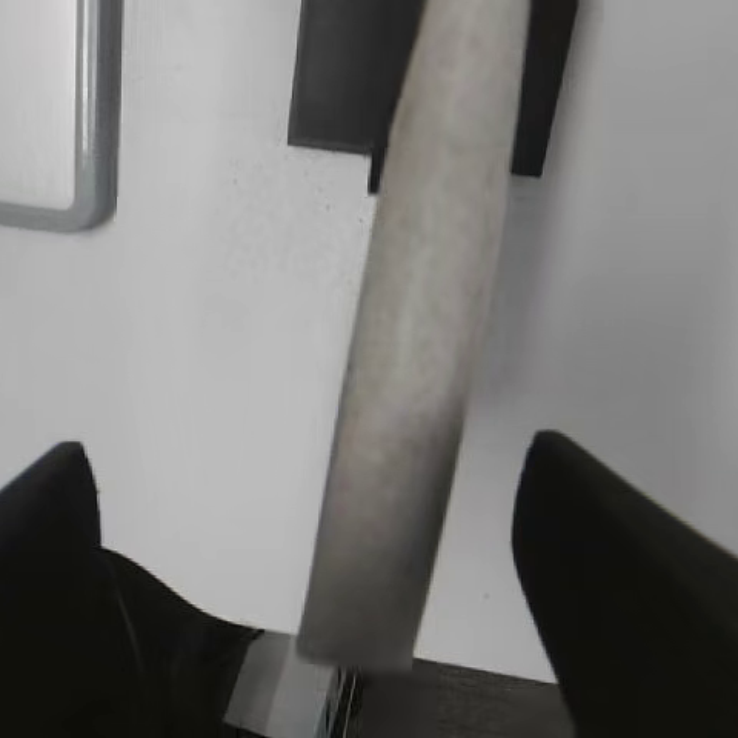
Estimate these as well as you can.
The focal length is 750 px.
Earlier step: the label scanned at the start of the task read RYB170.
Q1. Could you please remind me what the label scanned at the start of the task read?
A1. The label scanned at the start read RYB170.

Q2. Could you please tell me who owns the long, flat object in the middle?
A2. Sorry, the photo can't show that.

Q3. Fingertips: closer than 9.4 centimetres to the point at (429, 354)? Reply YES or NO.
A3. YES

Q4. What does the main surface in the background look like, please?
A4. A plain, whitish surface.

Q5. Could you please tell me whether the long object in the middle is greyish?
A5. Yes, the long object in the middle is greyish.

